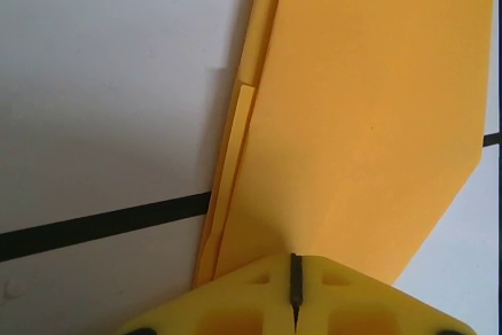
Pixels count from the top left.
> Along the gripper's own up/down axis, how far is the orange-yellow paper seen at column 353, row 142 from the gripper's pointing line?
1.8cm up
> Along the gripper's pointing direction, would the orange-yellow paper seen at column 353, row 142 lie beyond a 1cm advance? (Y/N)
Y
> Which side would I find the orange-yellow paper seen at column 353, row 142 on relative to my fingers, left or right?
right
